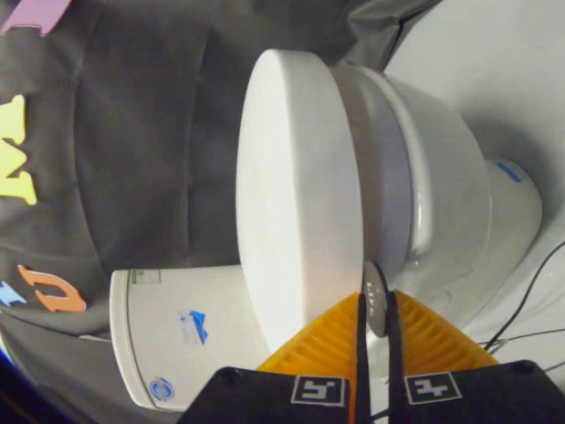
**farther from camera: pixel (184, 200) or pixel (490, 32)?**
Pixel (184, 200).

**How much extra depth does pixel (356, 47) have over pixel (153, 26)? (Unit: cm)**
19.7 centimeters.

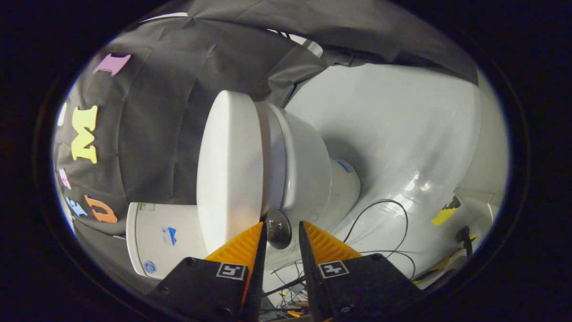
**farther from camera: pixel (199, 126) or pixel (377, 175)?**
Pixel (199, 126).

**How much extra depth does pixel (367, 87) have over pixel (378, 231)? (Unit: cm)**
12.0 centimeters.

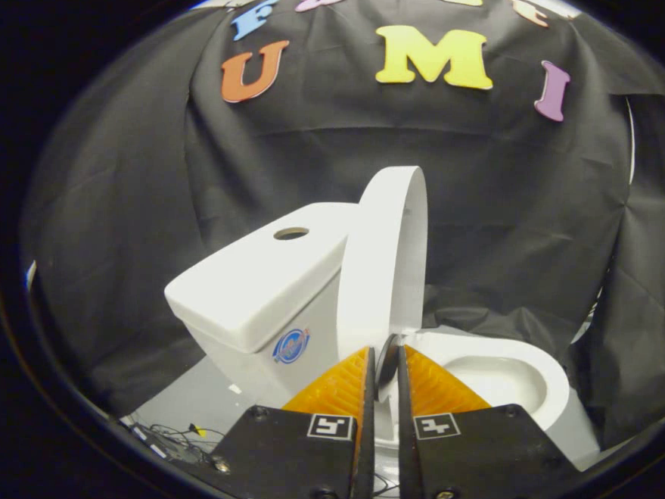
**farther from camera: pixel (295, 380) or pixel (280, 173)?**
Pixel (280, 173).

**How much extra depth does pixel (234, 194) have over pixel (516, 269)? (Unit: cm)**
20.1 centimeters.

